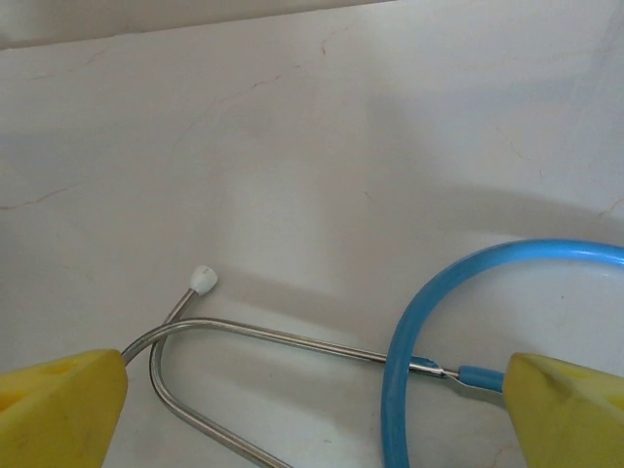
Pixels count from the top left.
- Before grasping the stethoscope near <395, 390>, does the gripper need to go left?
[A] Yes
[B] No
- B
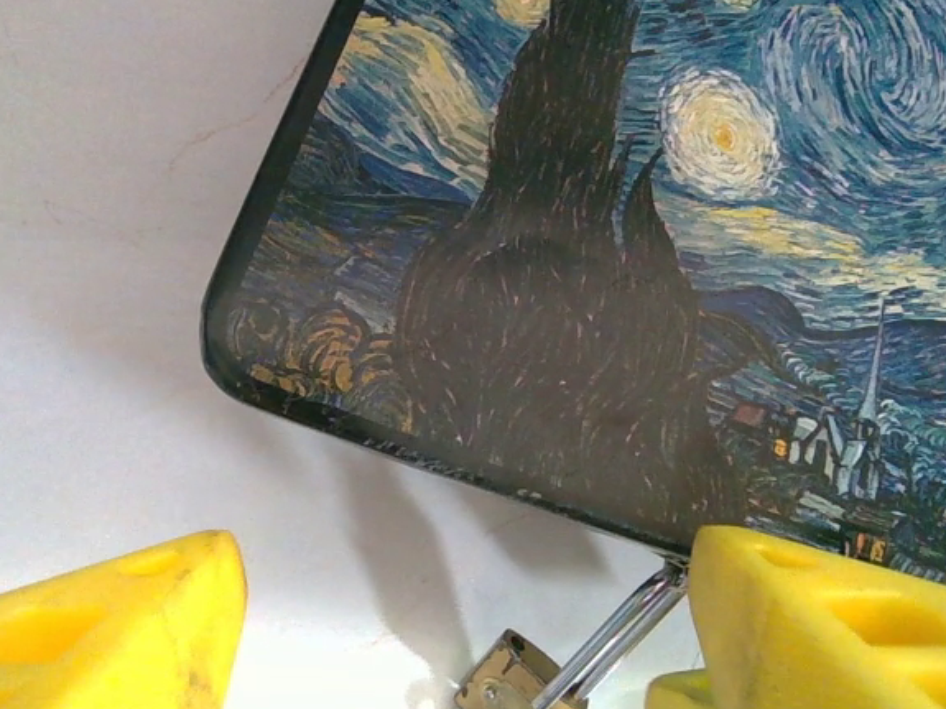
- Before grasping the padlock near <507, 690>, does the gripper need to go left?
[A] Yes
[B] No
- B
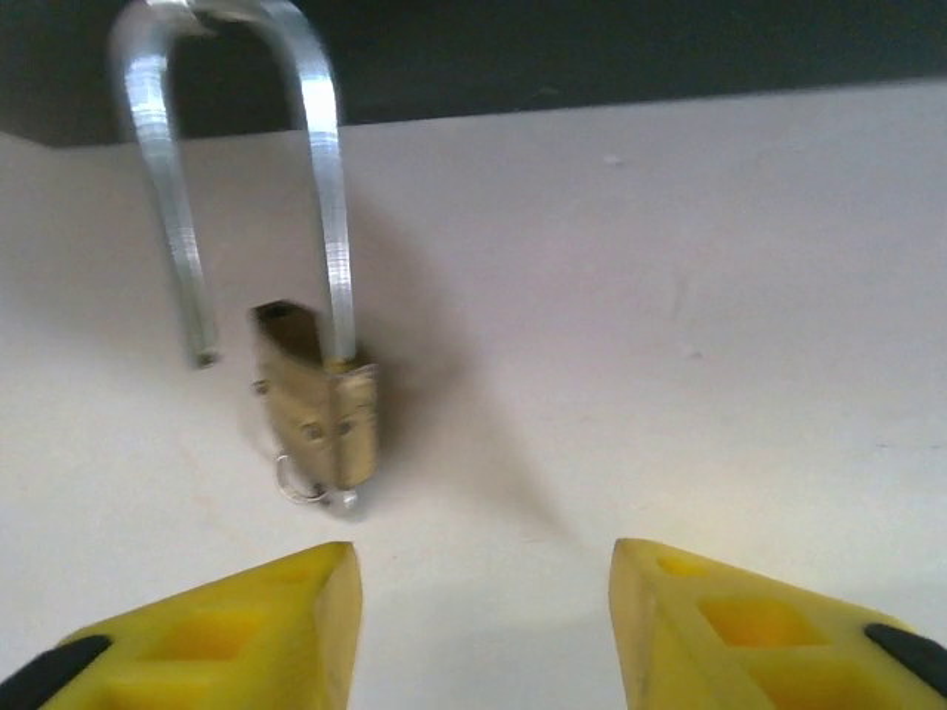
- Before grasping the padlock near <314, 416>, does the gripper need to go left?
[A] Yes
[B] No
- A
